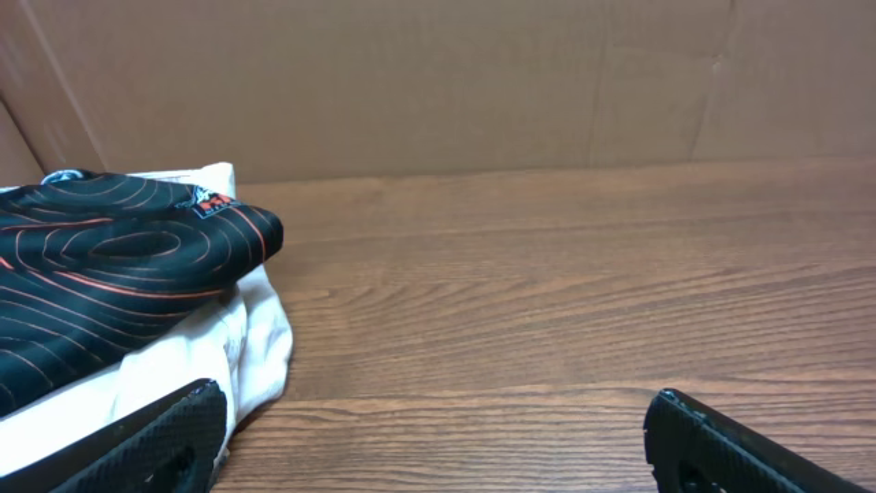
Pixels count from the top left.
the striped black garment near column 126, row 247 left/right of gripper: left
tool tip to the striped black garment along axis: 16.4 cm
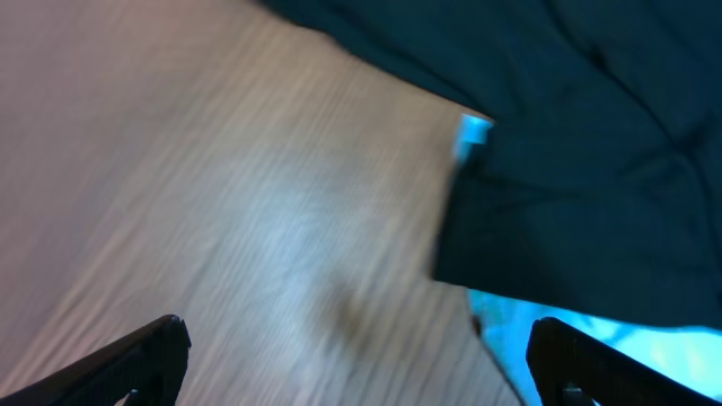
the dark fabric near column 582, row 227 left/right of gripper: right
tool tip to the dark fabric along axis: 13.1 cm
